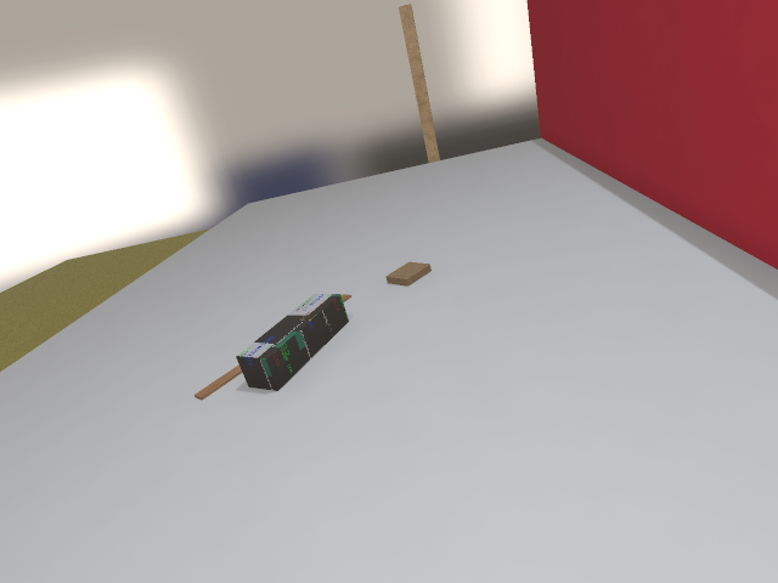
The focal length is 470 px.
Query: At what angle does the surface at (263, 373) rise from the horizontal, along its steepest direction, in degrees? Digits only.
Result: 90
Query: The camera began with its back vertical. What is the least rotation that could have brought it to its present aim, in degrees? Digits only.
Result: 23
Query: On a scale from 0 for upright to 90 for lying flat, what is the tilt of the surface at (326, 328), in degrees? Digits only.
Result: 0
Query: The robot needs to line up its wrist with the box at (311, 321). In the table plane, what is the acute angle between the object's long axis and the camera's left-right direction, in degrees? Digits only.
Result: 63
